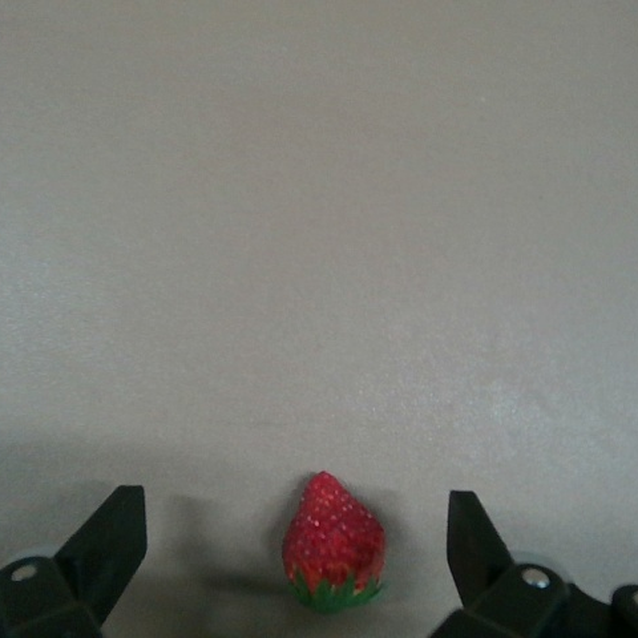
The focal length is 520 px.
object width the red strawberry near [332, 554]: 0.030 m
